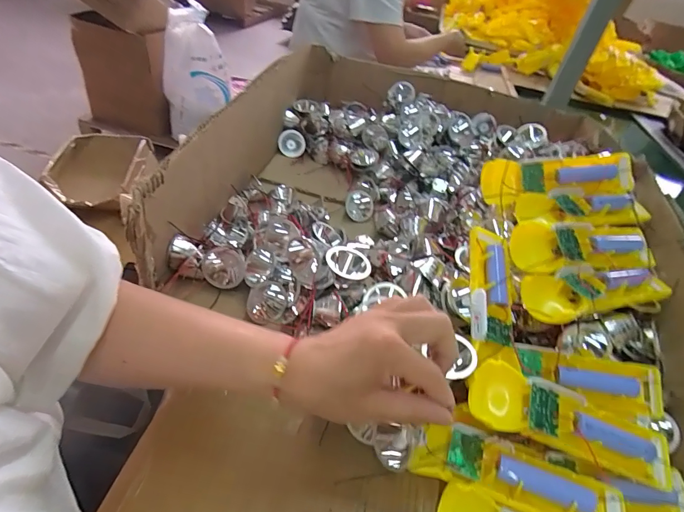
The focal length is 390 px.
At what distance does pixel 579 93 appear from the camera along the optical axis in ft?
3.486

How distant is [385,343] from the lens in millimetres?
242

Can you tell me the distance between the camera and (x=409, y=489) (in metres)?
0.309

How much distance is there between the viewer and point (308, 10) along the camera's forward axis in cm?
89.9

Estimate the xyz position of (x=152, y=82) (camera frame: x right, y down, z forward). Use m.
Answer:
(-0.675, -0.619, 1.397)

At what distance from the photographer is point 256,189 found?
0.519 m

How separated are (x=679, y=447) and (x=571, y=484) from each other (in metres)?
0.117

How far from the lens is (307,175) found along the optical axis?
2.006ft

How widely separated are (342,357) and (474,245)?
20.9 cm

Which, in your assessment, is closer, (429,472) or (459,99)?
(429,472)

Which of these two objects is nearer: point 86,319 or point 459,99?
point 86,319

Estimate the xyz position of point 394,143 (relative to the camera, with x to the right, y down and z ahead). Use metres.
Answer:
(0.085, -0.181, 0.633)

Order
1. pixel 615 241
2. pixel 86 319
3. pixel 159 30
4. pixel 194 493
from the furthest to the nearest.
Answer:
pixel 159 30 > pixel 615 241 > pixel 194 493 > pixel 86 319

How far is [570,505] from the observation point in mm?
273

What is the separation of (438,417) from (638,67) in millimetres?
1195

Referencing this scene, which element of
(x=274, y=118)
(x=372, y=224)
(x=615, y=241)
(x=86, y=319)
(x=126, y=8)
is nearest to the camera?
(x=86, y=319)

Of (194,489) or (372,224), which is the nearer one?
(194,489)

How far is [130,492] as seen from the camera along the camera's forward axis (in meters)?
0.279

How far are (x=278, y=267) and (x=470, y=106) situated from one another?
45.7cm

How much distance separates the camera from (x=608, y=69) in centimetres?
101.6

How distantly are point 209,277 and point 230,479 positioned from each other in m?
0.185

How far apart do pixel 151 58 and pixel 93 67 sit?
0.243m

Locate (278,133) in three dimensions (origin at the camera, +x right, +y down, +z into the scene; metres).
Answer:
(-0.102, -0.198, 0.633)
